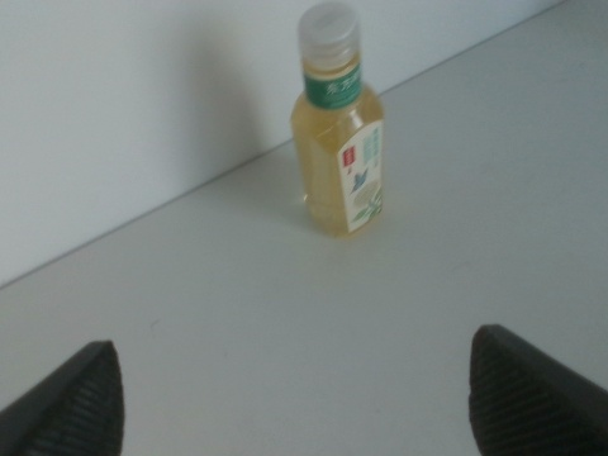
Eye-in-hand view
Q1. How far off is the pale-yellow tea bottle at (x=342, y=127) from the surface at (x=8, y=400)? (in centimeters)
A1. Roughly 35.9 centimeters.

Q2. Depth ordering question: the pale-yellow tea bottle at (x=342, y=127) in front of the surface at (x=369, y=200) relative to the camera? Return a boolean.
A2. true

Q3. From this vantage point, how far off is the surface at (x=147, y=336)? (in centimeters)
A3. Close to 49.2 centimeters.

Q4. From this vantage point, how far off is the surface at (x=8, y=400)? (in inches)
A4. The camera is 18.8 inches from the surface at (x=8, y=400).

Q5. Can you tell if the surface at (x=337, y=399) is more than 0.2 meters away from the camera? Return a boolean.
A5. true

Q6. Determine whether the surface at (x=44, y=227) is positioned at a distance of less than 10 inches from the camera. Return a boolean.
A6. false

